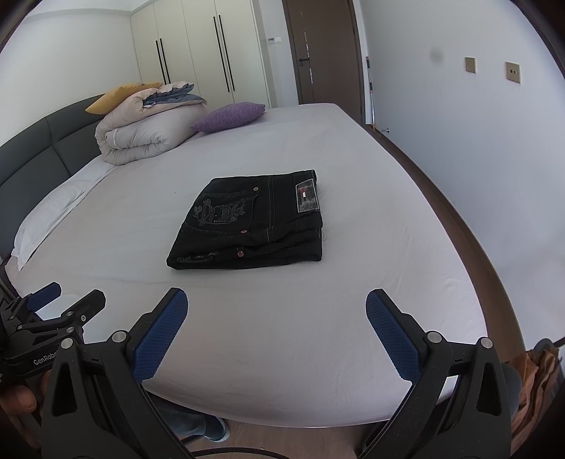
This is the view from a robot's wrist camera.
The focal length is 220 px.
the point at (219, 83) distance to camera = 201.6 cm
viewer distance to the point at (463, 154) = 99.4 cm
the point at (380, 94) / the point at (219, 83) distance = 185.5 cm
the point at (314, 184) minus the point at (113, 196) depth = -24.2 cm
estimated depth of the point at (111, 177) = 93.8 cm
